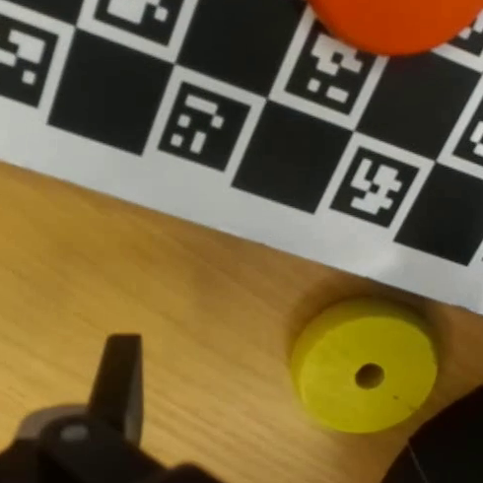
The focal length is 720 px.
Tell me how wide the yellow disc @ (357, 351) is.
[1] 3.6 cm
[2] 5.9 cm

1

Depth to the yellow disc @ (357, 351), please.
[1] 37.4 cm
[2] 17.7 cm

2

